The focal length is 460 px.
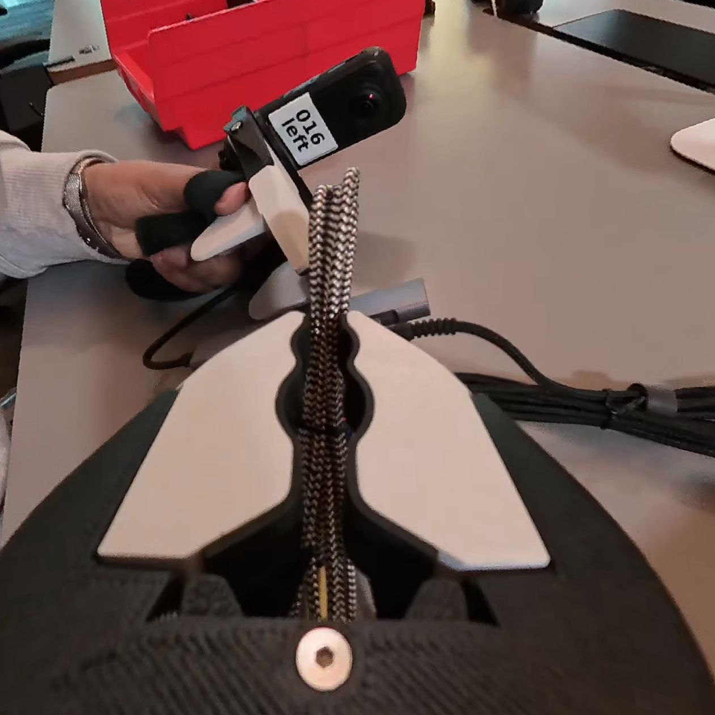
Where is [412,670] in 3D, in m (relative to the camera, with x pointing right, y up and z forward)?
(0.006, -0.034, 0.051)

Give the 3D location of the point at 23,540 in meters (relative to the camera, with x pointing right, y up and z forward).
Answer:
(-0.049, -0.026, 0.064)

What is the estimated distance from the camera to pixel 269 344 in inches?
4.28

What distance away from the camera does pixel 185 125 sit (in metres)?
0.403

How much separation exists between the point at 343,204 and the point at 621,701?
4.44 inches

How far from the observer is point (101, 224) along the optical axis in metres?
0.264

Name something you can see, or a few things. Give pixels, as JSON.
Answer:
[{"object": "striped braided cable", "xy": [327, 387]}]

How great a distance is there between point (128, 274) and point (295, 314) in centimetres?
20.4

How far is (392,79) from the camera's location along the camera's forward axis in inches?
10.44

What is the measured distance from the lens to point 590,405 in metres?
0.208

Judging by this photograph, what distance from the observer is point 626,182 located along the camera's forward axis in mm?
339

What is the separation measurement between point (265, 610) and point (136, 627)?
0.434ft

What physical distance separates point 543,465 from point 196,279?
0.221 metres

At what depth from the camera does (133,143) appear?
17.87 inches

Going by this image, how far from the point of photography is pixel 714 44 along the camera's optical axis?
18.82 inches
